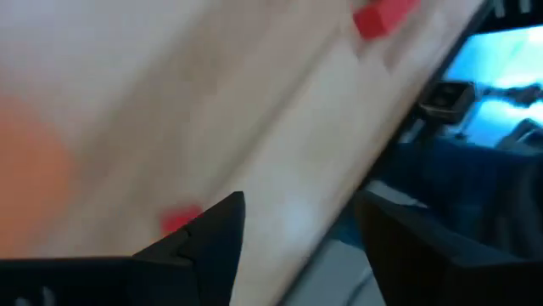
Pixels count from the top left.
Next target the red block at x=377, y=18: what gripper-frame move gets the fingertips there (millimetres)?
84 to the right / 88 up / 182 forward
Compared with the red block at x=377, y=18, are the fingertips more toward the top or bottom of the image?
bottom
